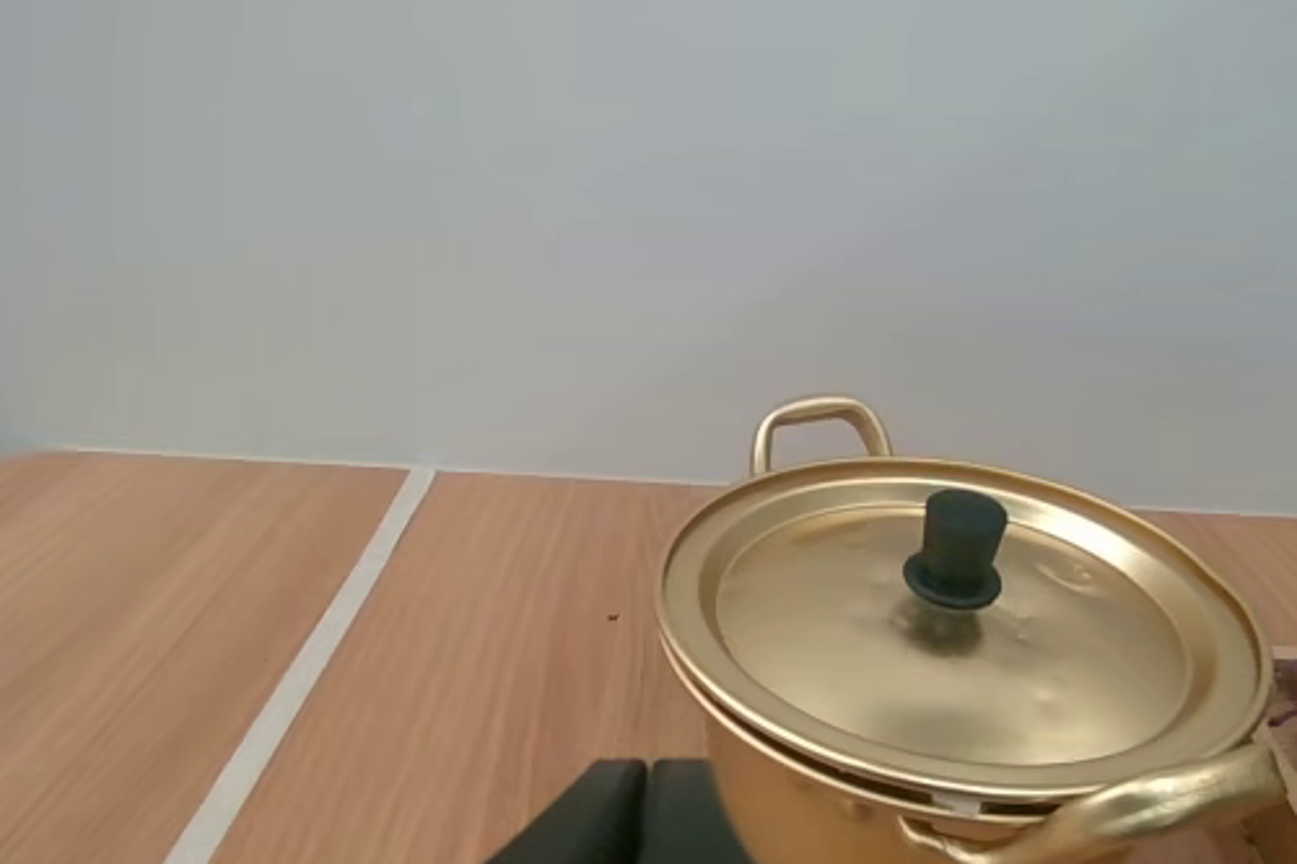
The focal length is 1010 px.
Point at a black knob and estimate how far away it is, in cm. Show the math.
Pixel: (953, 569)
Edges: (949, 605), (961, 492)
Apparent size = sqrt((961 - 949)^2 + (605 - 492)^2) = 114 px
True size: about 3.2 cm
Depth = focal length * true size / apparent size = 1010 * 3.2 / 114 = 28.4 cm
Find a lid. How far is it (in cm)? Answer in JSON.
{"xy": [1028, 647], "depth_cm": 27.1}
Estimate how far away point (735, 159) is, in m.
0.420
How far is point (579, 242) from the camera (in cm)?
43.8
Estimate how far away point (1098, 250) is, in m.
0.439
